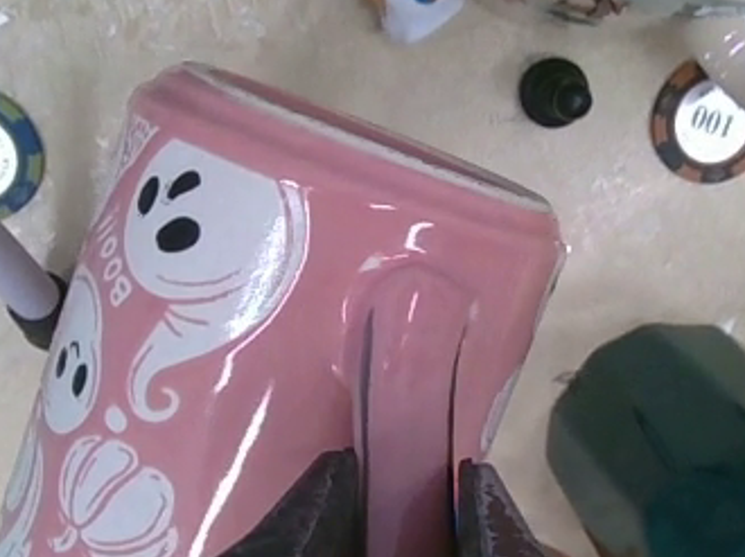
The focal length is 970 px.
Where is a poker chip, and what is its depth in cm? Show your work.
Pixel: (710, 127)
Edges: (658, 94), (743, 172)
Apparent size = √((743 − 658)² + (172 − 94)²) = 115 px
Real size ≈ 3.9 cm
Depth = focal length × real size ÷ apparent size = 970 × 3.9 ÷ 115 = 32.9 cm
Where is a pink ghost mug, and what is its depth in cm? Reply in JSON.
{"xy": [213, 330], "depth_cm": 14.8}
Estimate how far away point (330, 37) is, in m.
0.284
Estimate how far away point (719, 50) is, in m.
0.277
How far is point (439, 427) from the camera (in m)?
0.147
